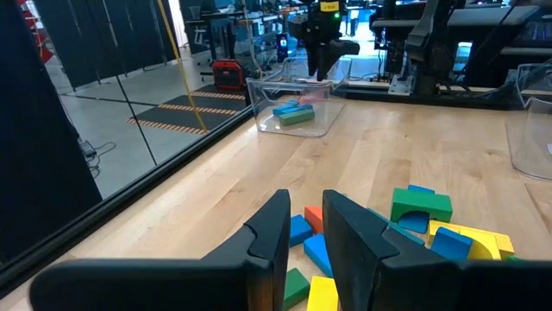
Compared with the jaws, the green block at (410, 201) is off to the right.
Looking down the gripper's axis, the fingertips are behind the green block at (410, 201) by 0.179 meters.
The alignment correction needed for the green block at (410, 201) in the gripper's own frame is 0.137 meters right and 0.096 meters down.
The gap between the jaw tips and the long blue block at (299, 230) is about 0.203 meters.
